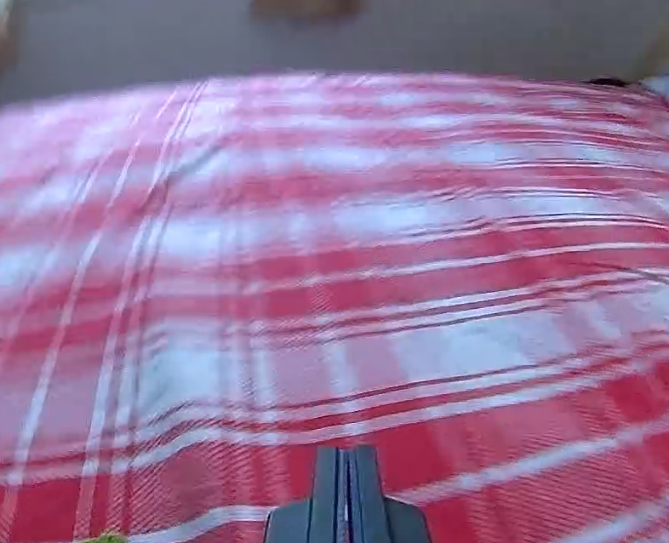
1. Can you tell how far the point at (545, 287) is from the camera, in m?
about 0.314 metres
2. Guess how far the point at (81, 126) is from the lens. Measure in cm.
about 74.0 centimetres
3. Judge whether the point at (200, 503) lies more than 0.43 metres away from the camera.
nope
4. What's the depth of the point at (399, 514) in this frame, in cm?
about 9.4 centimetres
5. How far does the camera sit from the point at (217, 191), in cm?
about 45.1 centimetres
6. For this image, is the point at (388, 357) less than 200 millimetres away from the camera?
nope
